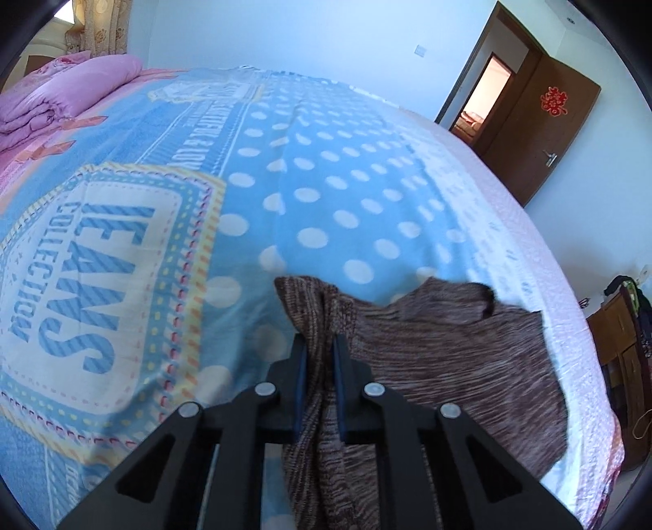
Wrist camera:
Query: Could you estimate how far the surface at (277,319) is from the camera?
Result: 18.6cm.
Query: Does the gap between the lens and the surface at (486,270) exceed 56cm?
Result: No.
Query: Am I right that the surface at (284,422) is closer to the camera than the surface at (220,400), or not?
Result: Yes.
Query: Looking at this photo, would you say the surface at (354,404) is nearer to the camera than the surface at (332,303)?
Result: Yes.
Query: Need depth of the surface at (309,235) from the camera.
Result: 25.1cm.
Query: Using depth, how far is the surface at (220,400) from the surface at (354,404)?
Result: 11.0cm.
